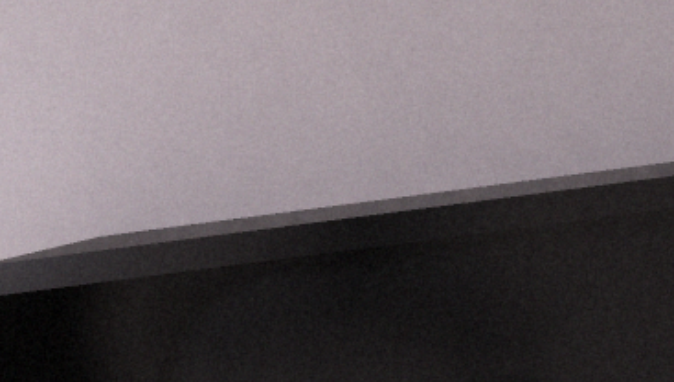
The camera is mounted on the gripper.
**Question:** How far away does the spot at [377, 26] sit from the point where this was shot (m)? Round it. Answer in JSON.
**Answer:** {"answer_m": 0.18}

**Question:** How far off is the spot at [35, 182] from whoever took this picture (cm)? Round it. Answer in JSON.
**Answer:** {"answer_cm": 18}

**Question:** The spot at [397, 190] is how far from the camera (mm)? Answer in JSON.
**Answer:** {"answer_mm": 175}

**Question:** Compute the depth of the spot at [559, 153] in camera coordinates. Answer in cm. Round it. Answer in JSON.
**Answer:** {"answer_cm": 17}

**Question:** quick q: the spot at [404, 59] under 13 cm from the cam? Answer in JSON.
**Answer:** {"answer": false}

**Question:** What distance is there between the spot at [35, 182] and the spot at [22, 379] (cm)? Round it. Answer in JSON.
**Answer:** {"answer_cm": 4}

